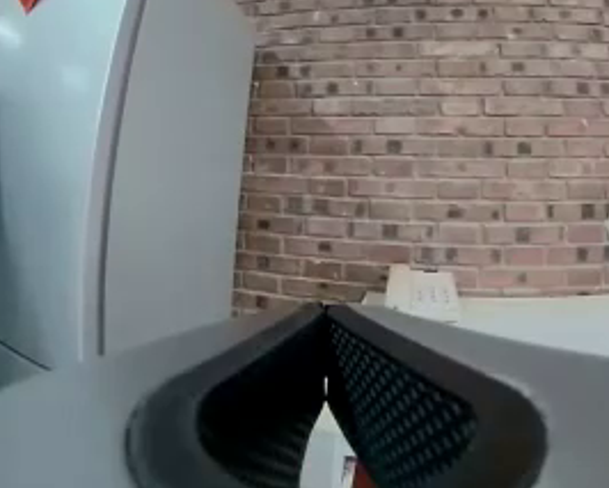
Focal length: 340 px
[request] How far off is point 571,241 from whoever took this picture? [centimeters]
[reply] 81.1 centimeters.
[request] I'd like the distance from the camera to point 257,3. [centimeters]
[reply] 95.1 centimeters.
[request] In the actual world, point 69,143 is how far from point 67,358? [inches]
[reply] 12.6 inches.
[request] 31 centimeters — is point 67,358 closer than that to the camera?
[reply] No.
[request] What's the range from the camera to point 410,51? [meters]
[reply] 0.853 meters.
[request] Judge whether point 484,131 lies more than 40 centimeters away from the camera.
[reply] Yes.
